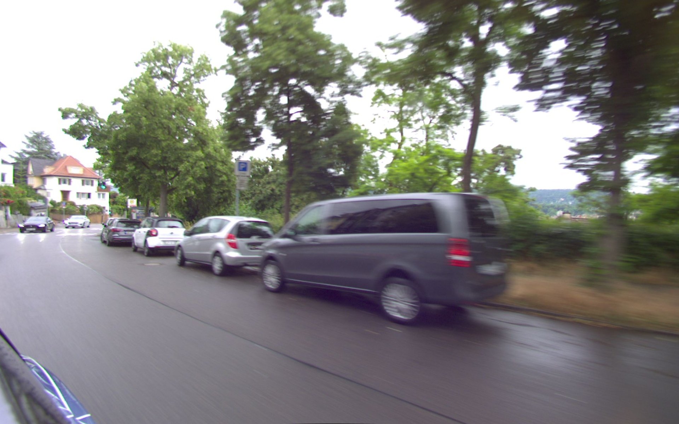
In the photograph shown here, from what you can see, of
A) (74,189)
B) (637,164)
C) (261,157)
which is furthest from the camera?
(74,189)

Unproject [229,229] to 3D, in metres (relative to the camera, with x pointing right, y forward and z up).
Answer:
(-2.78, 9.35, -0.49)

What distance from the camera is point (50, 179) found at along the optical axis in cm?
7436

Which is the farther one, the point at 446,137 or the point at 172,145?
the point at 446,137

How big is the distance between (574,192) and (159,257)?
19.9 m

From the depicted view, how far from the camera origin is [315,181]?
1100cm

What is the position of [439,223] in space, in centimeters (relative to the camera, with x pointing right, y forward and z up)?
(143, 481, -17)

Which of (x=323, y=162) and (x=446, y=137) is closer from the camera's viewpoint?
(x=323, y=162)

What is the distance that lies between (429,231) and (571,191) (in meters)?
17.7

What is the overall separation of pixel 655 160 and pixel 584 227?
18.2ft

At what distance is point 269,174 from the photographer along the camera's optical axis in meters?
27.7

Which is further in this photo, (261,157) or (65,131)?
(261,157)

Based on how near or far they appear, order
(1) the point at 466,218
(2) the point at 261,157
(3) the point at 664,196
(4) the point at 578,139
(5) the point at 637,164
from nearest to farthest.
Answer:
1. (1) the point at 466,218
2. (5) the point at 637,164
3. (4) the point at 578,139
4. (3) the point at 664,196
5. (2) the point at 261,157

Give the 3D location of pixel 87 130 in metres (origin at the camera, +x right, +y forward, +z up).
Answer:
(-14.74, 21.03, 4.65)

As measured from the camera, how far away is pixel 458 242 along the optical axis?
177 inches

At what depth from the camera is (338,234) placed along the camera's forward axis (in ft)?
20.0

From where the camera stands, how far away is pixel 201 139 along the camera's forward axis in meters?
22.3

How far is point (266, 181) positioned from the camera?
2299cm

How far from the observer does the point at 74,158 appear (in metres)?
78.5

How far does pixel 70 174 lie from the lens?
7459 centimetres

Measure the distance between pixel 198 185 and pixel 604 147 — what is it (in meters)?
19.9

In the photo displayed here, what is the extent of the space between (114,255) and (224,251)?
7.02 m

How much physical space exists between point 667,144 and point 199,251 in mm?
15693
